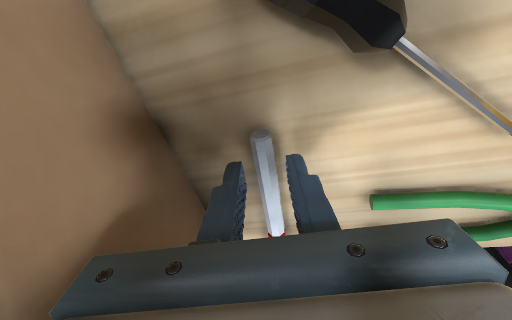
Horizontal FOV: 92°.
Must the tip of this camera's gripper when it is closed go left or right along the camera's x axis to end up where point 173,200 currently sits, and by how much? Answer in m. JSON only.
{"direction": "left", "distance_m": 0.065}

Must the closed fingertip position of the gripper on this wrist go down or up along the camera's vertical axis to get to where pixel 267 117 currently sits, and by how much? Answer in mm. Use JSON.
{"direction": "up", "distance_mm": 35}

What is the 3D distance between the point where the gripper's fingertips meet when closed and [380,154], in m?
0.078

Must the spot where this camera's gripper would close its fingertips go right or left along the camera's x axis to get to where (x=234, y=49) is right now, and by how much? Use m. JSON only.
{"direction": "left", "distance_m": 0.018}

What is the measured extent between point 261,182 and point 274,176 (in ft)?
0.034

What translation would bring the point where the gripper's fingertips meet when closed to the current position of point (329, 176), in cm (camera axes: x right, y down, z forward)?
(4.8, 0.5, 2.0)

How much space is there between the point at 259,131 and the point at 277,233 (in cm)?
9.5

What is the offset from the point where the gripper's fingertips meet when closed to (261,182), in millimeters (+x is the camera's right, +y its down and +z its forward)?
(-2, 9, 14)

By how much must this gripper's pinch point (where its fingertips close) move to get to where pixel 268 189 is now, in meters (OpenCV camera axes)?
(0.003, 0.014, 0.016)

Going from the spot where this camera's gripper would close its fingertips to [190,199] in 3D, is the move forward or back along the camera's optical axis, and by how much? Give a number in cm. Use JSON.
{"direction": "forward", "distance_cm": 3.6}

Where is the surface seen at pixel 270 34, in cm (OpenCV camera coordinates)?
(0.8, -6.5, 12.9)

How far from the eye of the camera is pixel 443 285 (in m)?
0.056

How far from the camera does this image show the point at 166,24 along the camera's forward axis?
0.132 metres

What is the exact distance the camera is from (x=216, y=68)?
143 millimetres

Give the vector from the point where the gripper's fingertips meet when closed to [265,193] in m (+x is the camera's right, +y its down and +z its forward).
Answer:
(0.001, 0.017, 0.019)

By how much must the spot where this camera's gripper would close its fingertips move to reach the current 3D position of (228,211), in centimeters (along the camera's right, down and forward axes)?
(-1.9, 1.6, -5.1)

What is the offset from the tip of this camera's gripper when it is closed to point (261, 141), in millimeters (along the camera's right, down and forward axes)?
(-3, -19, -9)

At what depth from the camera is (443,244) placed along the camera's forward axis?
6.4 cm

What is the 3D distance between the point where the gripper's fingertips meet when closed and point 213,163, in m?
0.046
